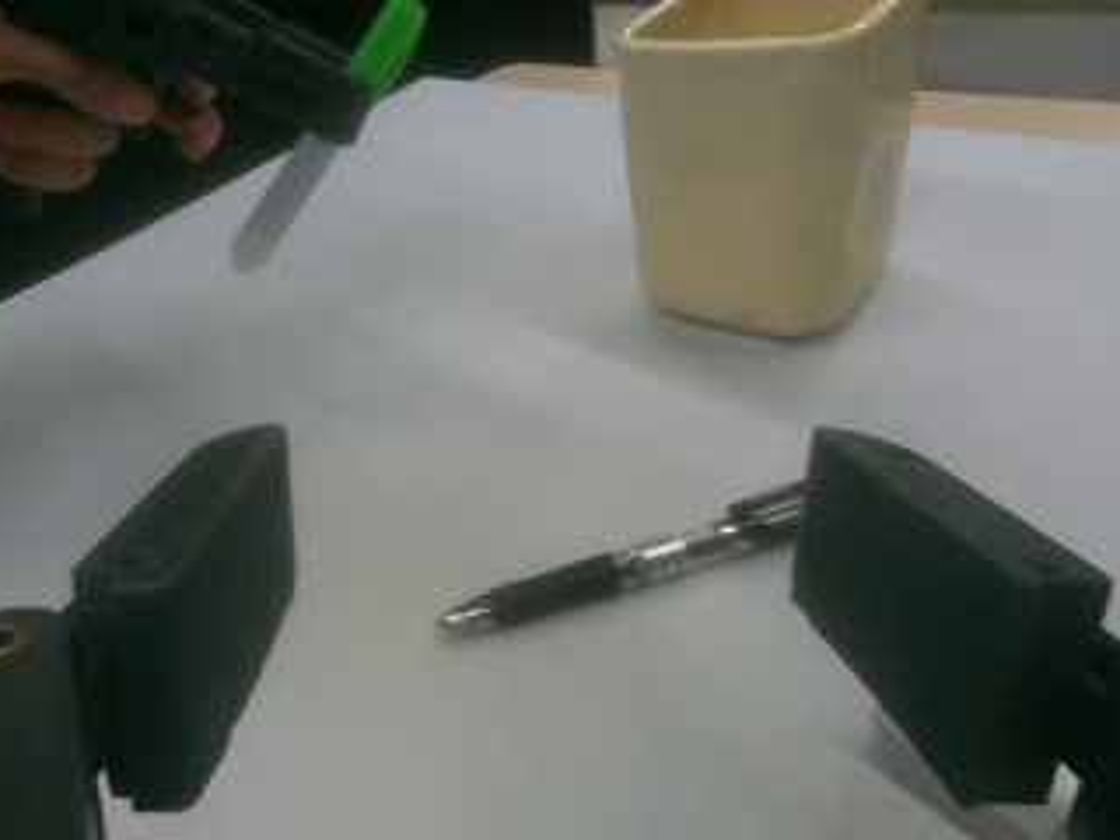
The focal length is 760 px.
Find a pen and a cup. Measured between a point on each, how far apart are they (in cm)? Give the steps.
Pen: at (757, 526), depth ~ 21.9 cm
Cup: at (768, 82), depth ~ 22.5 cm
Difference across the image ~ 13.2 cm
Depth difference = 22.5 - 21.9 = 0.6 cm
Distance = sqrt(difference across the image**2 + depth difference**2) = sqrt(13.2**2 + 0.6**2) = 13.2 cm
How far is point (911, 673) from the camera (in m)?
0.08
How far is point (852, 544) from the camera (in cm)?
8.9
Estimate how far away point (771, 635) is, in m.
0.20
